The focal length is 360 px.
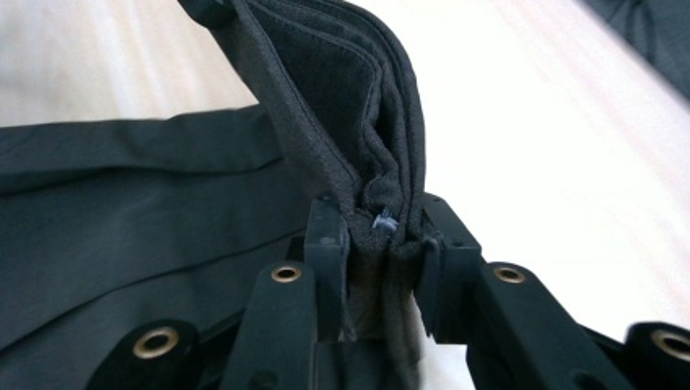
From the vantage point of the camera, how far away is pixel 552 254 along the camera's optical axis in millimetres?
277

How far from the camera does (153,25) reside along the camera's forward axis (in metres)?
0.343

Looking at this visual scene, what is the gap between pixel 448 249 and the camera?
0.248 ft

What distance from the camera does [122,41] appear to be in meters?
0.332

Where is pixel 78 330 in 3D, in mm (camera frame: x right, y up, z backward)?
(-153, -79, -202)

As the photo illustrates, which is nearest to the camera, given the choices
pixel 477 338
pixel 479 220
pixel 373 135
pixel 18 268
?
pixel 477 338

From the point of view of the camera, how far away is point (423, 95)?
0.332 metres

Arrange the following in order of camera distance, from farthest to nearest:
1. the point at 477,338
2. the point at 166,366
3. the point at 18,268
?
the point at 18,268 > the point at 477,338 > the point at 166,366

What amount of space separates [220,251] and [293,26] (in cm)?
17.1

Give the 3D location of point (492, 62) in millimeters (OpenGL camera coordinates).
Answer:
(150, 134, -356)

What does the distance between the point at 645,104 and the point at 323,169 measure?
40.3 centimetres

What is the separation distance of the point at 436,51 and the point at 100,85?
31.6cm

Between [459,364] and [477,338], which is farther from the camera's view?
[459,364]

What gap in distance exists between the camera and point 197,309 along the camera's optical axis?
222mm

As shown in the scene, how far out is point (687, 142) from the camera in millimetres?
335

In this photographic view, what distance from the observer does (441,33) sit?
367mm

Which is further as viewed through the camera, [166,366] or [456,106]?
[456,106]

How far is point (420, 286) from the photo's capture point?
8.9 cm

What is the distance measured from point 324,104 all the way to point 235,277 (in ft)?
0.513

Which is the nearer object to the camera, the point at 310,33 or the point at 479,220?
the point at 310,33

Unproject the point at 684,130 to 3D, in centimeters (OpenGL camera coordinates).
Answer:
(32.9, 6.2, -34.0)

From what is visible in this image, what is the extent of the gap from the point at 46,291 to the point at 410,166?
0.760 ft

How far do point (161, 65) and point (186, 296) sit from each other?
21.9 centimetres
